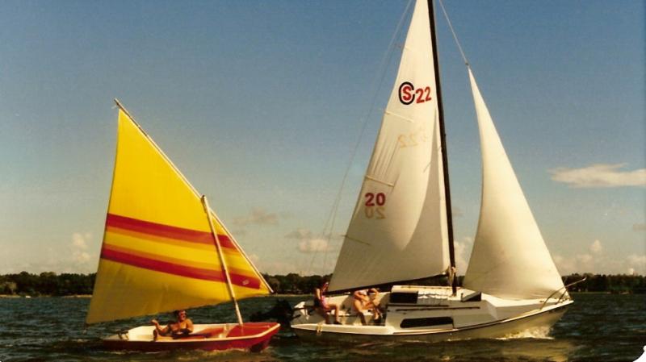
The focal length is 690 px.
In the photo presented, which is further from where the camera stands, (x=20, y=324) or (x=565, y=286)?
(x=20, y=324)

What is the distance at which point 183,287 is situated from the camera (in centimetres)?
2312

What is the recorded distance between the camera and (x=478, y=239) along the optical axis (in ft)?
81.1

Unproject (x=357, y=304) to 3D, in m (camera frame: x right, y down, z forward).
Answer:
(1.27, 4.58, 25.47)

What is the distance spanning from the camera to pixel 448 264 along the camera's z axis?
83.6 feet

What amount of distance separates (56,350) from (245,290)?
26.4 ft

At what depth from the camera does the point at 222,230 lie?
76.3ft

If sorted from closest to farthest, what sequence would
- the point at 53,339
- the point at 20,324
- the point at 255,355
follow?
the point at 255,355 → the point at 53,339 → the point at 20,324

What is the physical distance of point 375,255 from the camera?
25812mm

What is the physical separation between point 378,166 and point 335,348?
22.7 feet

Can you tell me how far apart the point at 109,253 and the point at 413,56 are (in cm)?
1315

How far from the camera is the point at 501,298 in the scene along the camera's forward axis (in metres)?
24.3

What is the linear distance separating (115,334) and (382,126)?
1214cm

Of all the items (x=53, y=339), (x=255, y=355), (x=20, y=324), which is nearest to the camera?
(x=255, y=355)

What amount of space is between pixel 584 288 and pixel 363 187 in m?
37.2

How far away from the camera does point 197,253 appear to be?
23203 millimetres

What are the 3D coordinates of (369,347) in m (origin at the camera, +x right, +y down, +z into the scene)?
(1.63, 5.87, 24.12)

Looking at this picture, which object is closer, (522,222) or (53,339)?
(522,222)

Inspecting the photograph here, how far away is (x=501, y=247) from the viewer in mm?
24344

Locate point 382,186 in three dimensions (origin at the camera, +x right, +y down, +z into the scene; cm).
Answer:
(225, 21, 2603)

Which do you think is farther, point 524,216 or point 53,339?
point 53,339

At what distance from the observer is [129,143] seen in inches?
915

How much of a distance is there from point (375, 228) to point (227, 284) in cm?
615
